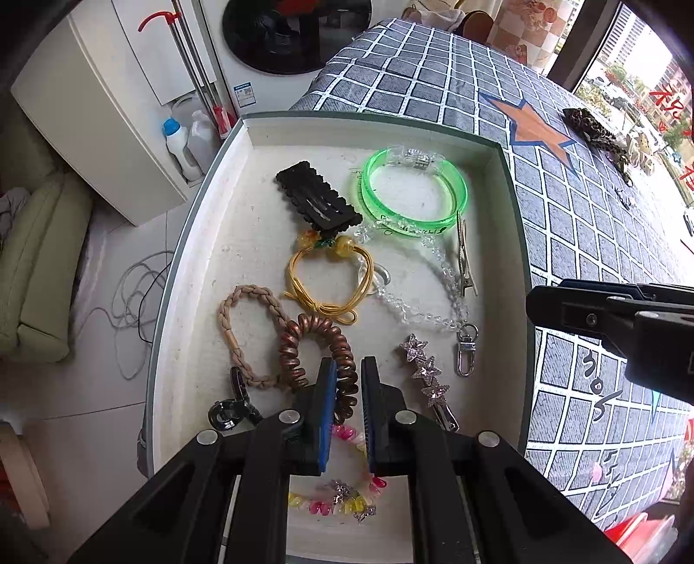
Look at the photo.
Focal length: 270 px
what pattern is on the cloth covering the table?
White grid lines with stars
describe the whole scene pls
A shallow white tray holds assorted hair accessories and bracelets, with black gripper jaws reaching in from the bottom edge. It rests on a table covered with a patterned cloth. Behind it are a white front-loading appliance, some bottles on the floor and a green cushioned seat off to the left.
Quick one: the point at (487, 313) nearer the lens than the point at (317, 473)? Return a boolean.
False
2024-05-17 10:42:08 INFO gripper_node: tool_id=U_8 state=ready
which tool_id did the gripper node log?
The logged tool_id is U_8.
Give me the depth of the black hair clip at (316, 200). (in cm)
16.9
What's the camera's distance to the shallow white box at (243, 242) (cm)?
17.1
Give me the direct distance from the star clip at (427, 375) to the shallow white box at (243, 242). (in cm)
14.5
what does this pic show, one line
A black gripper is poised over a white tray of hair ties, clips and bracelets on a cloth-covered table.
